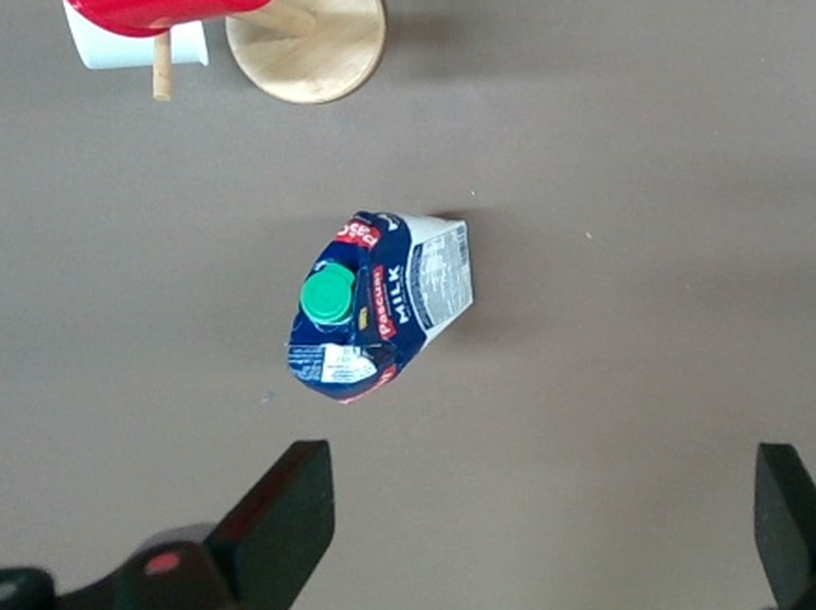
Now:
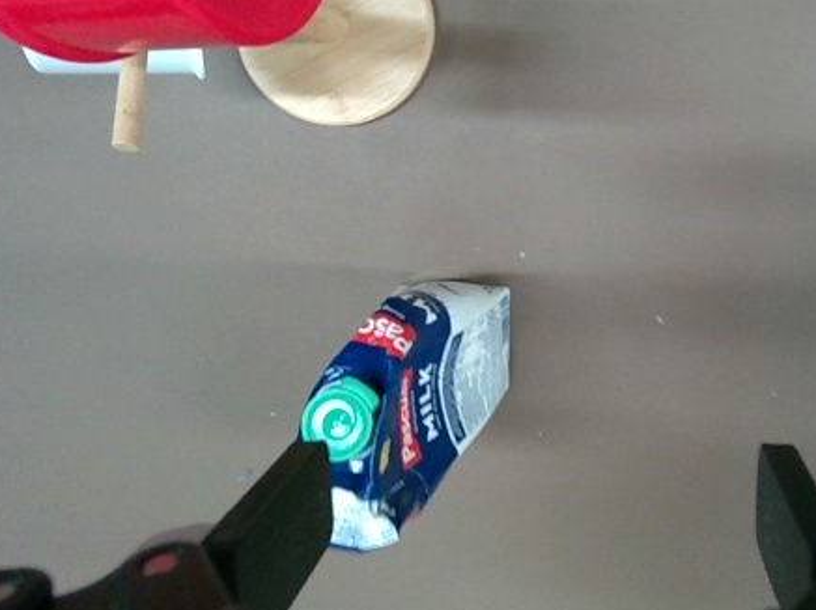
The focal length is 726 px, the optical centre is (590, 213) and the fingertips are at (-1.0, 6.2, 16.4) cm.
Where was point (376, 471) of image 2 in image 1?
[357, 327]
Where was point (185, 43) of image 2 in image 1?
[199, 15]
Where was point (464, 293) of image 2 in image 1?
[423, 219]
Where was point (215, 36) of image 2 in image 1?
[220, 6]
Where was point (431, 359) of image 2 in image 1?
[398, 262]
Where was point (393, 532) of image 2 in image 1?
[373, 369]
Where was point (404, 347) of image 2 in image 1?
[371, 241]
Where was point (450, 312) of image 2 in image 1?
[410, 226]
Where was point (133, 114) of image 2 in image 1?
[166, 76]
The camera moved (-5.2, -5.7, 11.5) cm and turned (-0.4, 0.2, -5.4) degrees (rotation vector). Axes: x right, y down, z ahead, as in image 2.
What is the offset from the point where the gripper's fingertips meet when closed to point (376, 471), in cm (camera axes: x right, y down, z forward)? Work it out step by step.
Match in image 1: (357, 327)
Lens distortion: small
With the camera's turn undone = (357, 327) rotated by (0.4, -0.2, 5.4) degrees = (345, 299)
Parallax in y = 299 - 471 = -172 px
Pixels from centre = 299 - 213 = 86 px
Depth = (focal length × move down - pixels from centre × move ahead) / parallax = (726 × (-5.7) - 86 × 11.5) / (-172) = (-4138.2 - 989) / (-172) = -5127.2 / (-172) = 29.8 cm
Right of the camera ≈ -8.9 cm
Down from the camera ≈ 10.7 cm
From the fingertips = (right, down, depth) - fingertips = (-8.9, 10.7, 29.8) - (-1.0, 6.2, 16.4) = (-7.9, 4.5, 13.4) cm
If I closed now, would that point be between the fingertips? no
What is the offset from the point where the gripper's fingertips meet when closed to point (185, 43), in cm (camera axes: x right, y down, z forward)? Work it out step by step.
Match in image 1: (199, 15)
Lens distortion: small
With the camera's turn undone = (199, 15) rotated by (0.4, -0.2, 5.4) degrees = (216, -27)
Parallax in y = -27 - 43 = -70 px
Pixels from centre = -27 - 213 = -240 px
Depth = (focal length × move down - pixels from centre × move ahead) / parallax = (726 × (-5.7) - (-240) × 11.5) / (-70) = (-4138.2 - (-2760)) / (-70) = -1378.2 / (-70) = 19.7 cm
Right of the camera = (x - centre x) × depth / focal length = (185 - 590) × 19.7 / 726 = -11.0 cm
Down from the camera = (y - centre y) × depth / focal length = (43 - 213) × 19.7 / 726 = -4.6 cm
From the fingertips = (right, down, depth) - fingertips = (-11.0, -4.6, 19.7) - (-1.0, 6.2, 16.4) = (-10.0, -10.8, 3.3) cm
If I closed now, would that point be between the fingertips? no
